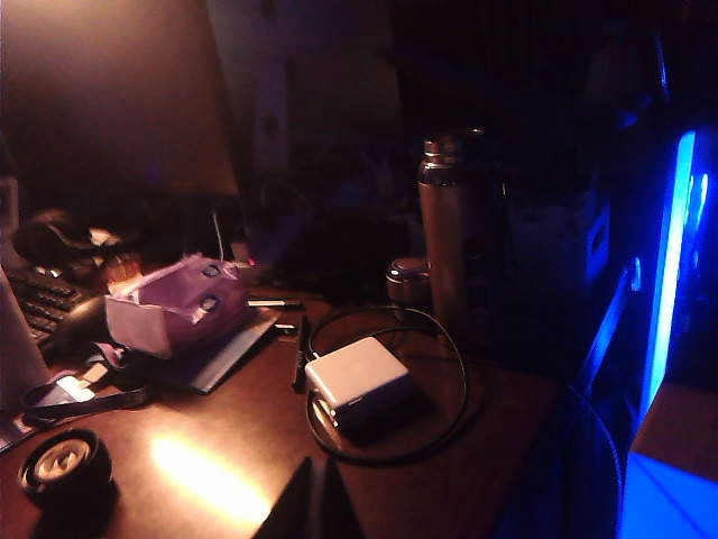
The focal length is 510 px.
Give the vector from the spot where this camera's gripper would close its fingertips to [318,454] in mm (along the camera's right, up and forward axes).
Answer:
(-31, -121, 337)

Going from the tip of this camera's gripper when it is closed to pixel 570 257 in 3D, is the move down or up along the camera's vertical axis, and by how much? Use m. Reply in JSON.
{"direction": "up", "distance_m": 0.048}

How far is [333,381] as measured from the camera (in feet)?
1.543

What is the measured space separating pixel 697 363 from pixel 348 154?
1.682 ft

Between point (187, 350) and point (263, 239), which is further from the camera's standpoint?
point (263, 239)

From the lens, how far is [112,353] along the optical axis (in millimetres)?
613

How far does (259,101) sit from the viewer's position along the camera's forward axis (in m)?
0.760

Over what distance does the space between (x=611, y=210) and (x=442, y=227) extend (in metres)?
0.301

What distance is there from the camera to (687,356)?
423 millimetres

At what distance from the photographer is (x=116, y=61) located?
2.534ft

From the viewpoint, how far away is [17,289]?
31.80 inches

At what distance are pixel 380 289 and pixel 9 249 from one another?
79.1 centimetres

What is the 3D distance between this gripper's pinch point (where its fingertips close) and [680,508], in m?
0.344

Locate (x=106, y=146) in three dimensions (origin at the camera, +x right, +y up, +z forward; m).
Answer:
(-0.451, 0.211, 0.892)

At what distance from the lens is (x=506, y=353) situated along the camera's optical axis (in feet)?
1.699

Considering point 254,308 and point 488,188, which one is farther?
point 254,308

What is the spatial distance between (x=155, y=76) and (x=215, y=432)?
1.724 feet

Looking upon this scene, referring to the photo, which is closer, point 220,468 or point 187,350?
point 220,468

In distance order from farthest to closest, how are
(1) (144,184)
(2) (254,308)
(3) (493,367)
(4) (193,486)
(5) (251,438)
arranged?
1. (1) (144,184)
2. (2) (254,308)
3. (3) (493,367)
4. (5) (251,438)
5. (4) (193,486)

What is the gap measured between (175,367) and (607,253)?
21.06 inches

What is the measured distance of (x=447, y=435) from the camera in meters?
0.428

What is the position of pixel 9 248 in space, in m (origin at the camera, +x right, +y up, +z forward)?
(-0.699, 0.038, 1.006)

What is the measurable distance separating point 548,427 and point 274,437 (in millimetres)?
237

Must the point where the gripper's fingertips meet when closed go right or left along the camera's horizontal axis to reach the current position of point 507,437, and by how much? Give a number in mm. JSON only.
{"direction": "right", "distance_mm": 125}

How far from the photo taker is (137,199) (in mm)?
925

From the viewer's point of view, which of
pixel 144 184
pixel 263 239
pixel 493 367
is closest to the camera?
pixel 493 367

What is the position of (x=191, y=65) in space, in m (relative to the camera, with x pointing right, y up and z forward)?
(-0.233, 0.271, 0.687)
